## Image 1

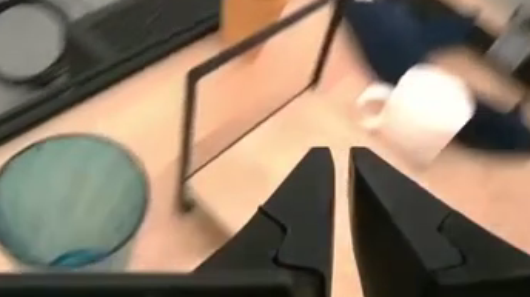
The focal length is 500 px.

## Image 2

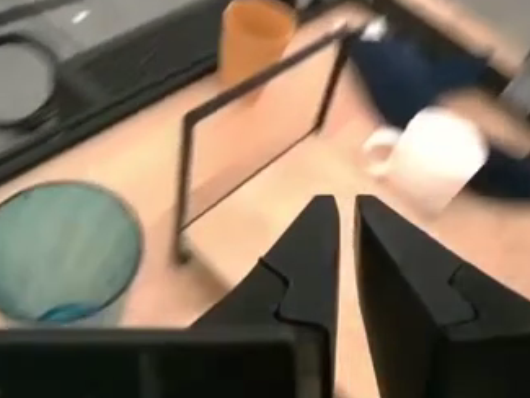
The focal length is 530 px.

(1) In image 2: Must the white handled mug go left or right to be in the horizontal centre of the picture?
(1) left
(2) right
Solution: 1
